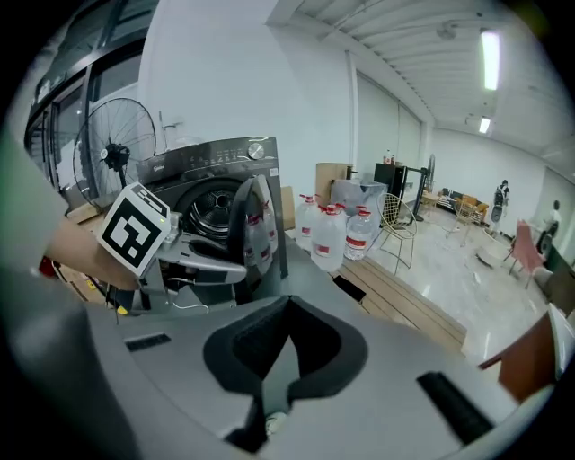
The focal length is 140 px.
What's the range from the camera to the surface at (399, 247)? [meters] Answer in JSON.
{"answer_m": 1.61}
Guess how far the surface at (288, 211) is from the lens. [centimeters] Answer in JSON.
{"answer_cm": 155}
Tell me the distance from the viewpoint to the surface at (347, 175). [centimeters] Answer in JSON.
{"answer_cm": 169}
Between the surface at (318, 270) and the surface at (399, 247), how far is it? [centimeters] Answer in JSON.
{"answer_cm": 145}
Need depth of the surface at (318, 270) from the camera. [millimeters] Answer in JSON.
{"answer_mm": 1004}
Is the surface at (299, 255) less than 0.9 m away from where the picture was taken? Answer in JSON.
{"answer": false}
